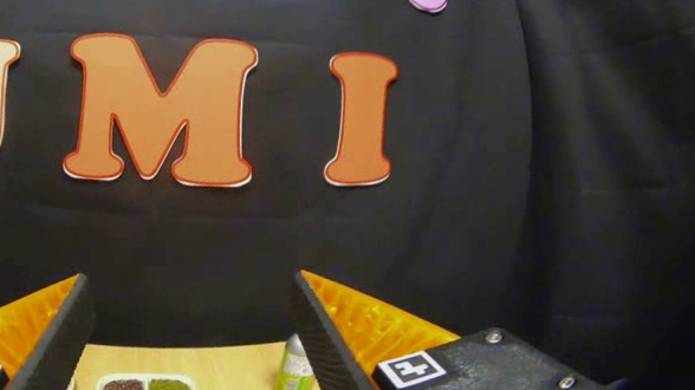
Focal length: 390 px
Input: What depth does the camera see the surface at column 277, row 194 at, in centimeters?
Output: 77.1 cm
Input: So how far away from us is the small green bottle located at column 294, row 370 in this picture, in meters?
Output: 0.530 m
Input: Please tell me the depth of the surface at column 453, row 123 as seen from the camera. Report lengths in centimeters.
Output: 93.9 cm
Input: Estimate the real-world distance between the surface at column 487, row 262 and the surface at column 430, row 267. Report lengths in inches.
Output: 8.6 in
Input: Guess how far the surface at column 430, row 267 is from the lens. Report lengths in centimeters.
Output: 98.5 cm
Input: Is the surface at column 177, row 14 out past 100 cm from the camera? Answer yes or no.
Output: no
